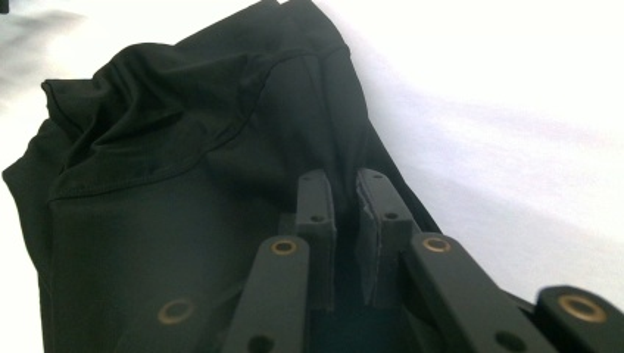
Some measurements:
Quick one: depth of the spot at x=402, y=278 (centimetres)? 7.6
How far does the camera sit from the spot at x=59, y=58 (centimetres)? 27.7
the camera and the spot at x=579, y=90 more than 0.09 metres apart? yep
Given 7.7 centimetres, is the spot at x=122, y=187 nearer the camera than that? nope
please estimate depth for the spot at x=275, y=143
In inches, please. 6.6
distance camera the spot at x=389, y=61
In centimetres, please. 20.5
